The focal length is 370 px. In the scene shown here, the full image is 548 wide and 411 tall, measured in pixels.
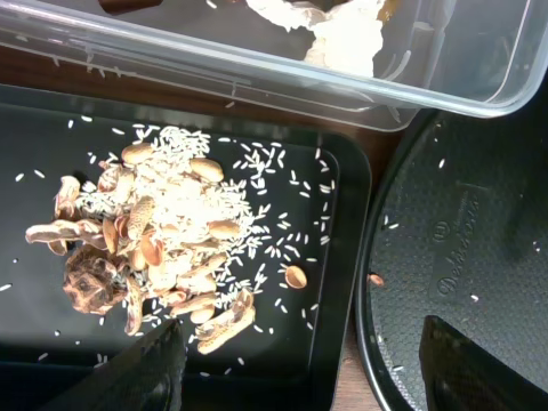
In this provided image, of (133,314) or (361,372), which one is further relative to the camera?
(361,372)

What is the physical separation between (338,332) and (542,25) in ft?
0.637

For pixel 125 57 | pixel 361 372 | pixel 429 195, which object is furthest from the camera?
pixel 361 372

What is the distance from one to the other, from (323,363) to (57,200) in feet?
0.654

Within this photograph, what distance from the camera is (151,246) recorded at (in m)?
0.235

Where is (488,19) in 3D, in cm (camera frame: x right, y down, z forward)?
(10.3, -9.0, 17.0)

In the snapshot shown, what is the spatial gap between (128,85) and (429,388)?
0.726 ft

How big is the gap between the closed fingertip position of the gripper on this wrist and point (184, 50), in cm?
10.4

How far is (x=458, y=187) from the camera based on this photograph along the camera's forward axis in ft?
0.798

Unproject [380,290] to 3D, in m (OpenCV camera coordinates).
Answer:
(0.075, 0.060, 0.254)

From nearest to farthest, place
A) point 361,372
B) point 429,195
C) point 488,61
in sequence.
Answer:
point 488,61 < point 429,195 < point 361,372

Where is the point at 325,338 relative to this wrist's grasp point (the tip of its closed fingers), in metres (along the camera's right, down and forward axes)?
(0.028, 0.057, 0.155)

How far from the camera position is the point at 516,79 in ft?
0.452

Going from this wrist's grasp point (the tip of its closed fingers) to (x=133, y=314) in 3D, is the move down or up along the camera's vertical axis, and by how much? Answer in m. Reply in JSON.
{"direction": "down", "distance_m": 0.036}

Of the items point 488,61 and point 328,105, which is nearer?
point 488,61

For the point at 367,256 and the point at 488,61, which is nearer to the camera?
the point at 488,61

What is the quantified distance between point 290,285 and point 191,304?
0.216ft

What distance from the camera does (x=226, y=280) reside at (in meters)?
0.248

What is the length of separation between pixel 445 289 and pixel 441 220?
51mm

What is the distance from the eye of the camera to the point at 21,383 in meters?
0.251

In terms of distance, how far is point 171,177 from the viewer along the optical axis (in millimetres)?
233

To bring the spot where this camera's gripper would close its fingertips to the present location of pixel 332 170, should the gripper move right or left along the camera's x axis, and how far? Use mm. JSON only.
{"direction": "right", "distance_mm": 31}

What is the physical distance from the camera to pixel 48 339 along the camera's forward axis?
0.827 ft

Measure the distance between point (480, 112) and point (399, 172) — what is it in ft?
0.333

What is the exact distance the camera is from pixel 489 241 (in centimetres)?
25.0

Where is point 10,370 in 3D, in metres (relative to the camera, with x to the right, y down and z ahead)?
(-0.169, 0.107, 0.253)

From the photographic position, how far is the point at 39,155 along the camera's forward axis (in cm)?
23.3
